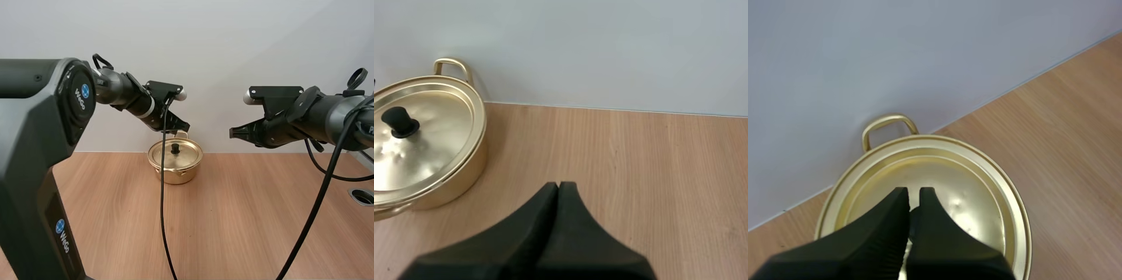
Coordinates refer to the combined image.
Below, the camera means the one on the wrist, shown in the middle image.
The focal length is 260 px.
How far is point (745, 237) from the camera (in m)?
0.283
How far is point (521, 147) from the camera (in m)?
0.357
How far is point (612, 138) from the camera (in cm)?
36.4
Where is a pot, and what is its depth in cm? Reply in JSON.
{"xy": [435, 160], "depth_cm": 26.5}
